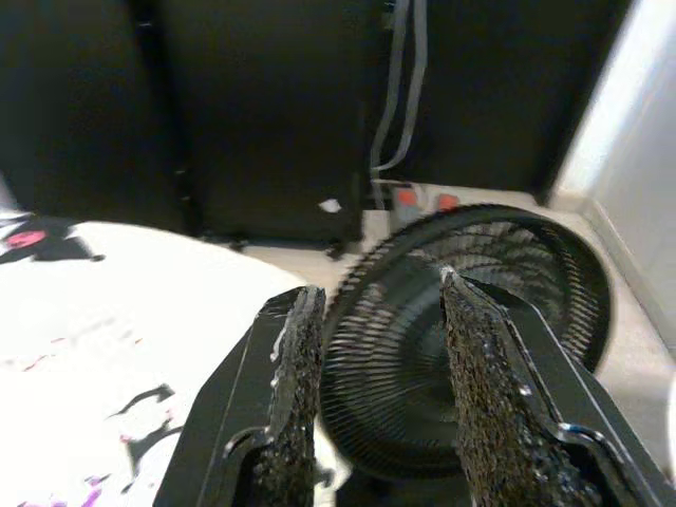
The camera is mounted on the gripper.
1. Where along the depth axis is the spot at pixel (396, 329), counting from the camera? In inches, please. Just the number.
16.5
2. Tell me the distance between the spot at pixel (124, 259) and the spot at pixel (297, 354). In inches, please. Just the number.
19.6
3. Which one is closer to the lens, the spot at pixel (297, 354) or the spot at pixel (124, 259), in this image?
spot at pixel (297, 354)
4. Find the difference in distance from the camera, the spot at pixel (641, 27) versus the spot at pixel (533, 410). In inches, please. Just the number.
42.7
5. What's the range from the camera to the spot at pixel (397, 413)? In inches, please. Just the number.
18.7
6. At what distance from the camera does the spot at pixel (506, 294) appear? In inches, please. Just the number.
3.4
